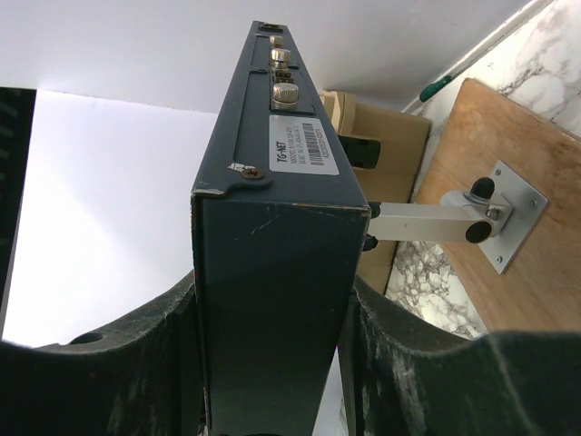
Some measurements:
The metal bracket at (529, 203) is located 0.341 m from the end effector's fingertips.
